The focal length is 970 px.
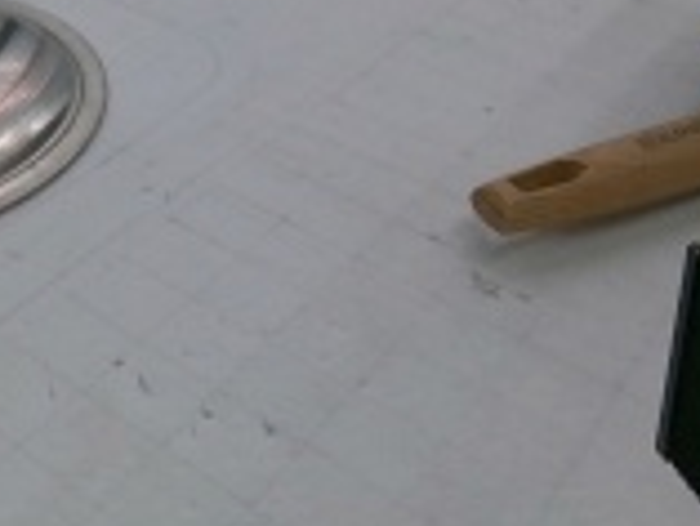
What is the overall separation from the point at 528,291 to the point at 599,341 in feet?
0.071

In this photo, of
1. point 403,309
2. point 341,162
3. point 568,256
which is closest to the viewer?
point 403,309

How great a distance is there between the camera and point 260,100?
0.314m

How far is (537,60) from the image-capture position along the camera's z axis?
1.149 feet

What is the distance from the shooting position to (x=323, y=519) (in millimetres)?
200

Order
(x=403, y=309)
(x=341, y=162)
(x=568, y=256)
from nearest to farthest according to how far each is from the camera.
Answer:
(x=403, y=309), (x=568, y=256), (x=341, y=162)

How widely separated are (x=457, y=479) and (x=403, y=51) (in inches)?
7.07

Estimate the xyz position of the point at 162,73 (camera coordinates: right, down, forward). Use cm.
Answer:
(-6.3, -6.4, 32.1)

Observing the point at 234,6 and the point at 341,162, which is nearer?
the point at 341,162

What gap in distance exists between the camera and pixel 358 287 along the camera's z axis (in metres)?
0.253

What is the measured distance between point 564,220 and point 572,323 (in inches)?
1.26

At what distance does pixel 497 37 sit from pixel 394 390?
0.176m

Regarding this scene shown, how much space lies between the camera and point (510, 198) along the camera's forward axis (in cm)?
25.9

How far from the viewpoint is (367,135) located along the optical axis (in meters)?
0.304

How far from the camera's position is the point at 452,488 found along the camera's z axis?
0.210 meters

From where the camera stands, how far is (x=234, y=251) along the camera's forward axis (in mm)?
257

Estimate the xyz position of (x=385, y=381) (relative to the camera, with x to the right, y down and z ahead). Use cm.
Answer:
(0.8, 2.8, 23.0)

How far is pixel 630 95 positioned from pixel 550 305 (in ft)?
0.372

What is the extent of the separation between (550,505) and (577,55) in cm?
19.4

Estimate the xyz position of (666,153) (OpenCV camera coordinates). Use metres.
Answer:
(0.086, -0.030, 0.281)

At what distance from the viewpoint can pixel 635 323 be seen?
0.837 ft

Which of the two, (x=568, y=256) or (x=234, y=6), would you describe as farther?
(x=234, y=6)
